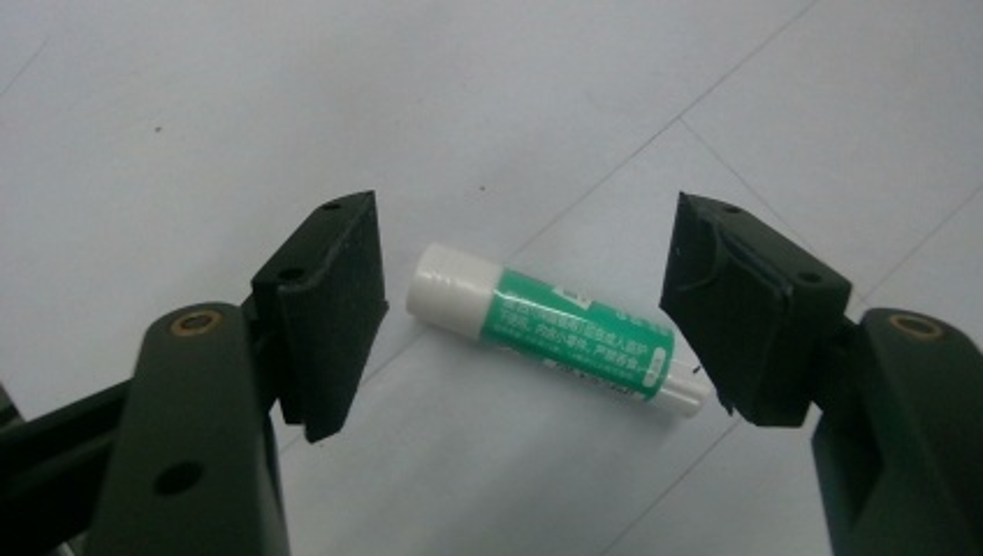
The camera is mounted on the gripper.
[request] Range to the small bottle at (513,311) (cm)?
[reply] approx. 15.1cm
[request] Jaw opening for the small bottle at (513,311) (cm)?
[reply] approx. 2.4cm
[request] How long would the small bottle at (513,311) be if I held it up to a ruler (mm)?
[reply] approx. 86mm
